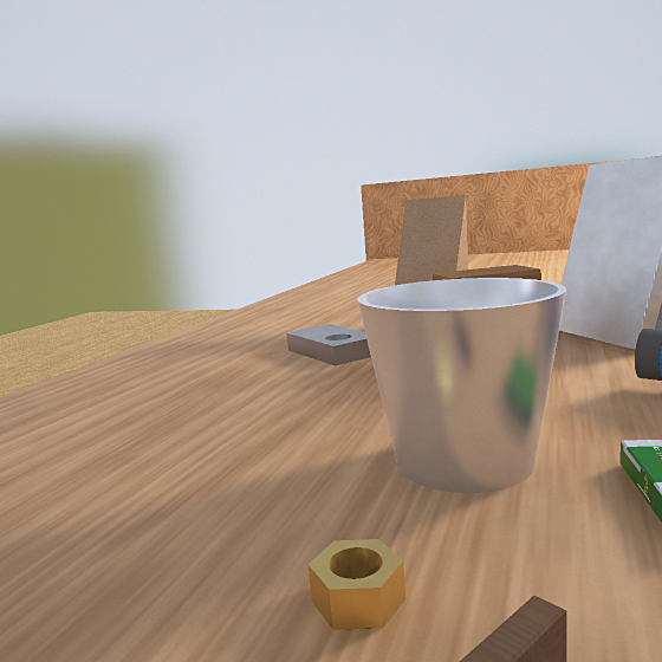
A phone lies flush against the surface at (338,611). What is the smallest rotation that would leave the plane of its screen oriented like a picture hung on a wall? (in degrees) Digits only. 0
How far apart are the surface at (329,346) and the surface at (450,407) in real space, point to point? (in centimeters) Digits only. 24.0
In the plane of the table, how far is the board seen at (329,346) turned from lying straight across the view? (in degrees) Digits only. 58
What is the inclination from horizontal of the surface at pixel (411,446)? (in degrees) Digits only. 80
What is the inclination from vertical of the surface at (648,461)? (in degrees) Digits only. 89
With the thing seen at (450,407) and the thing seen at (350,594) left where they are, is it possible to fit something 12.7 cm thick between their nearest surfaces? Nope.
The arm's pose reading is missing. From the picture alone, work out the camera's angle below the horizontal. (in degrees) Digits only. 12
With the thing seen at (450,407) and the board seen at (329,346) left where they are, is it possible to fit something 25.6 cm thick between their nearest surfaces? Nope.
